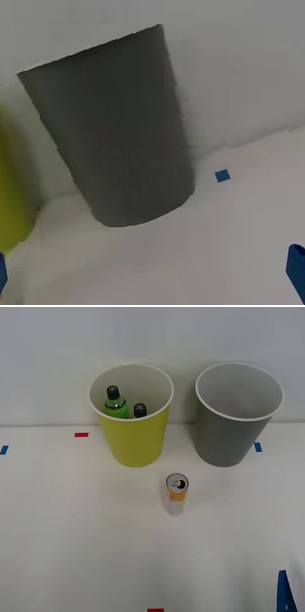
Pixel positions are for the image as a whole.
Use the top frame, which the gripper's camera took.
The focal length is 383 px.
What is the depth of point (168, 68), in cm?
47.9
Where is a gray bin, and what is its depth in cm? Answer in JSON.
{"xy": [116, 130], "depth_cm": 44.6}
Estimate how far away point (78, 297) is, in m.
0.39
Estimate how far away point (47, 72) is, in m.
0.42
